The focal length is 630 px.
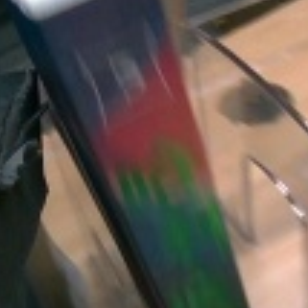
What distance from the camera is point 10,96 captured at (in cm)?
9.8

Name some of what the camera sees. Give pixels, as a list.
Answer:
- tilted red-covered book [151, 148]

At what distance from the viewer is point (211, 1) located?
180.4 centimetres

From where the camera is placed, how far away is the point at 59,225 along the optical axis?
0.376 metres

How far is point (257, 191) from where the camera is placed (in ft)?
1.240

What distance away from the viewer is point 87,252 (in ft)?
1.176
